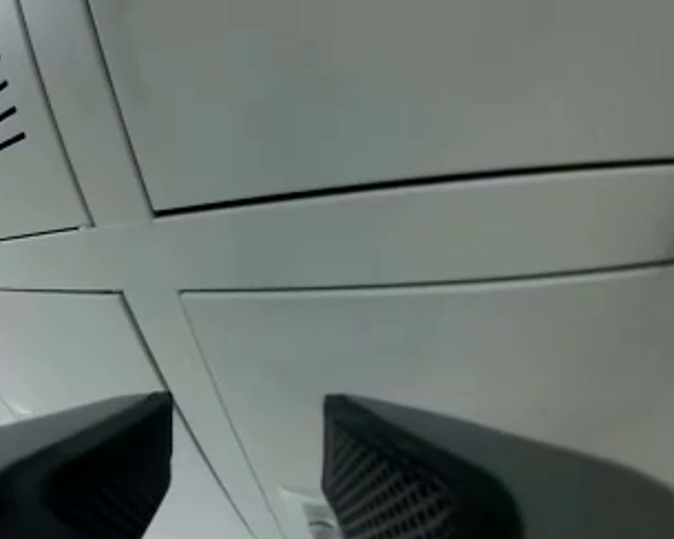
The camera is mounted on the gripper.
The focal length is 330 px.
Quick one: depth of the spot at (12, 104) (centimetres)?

I'd say 7.7 centimetres.

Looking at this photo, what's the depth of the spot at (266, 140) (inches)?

Its depth is about 3.3 inches.

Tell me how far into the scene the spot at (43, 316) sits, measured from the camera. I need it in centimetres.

Close to 13.9 centimetres.

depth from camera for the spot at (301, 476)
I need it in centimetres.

It's 17.7 centimetres away.

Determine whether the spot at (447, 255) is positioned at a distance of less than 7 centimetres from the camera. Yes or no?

no

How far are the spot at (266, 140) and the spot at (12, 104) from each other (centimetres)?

Approximately 10.4 centimetres.

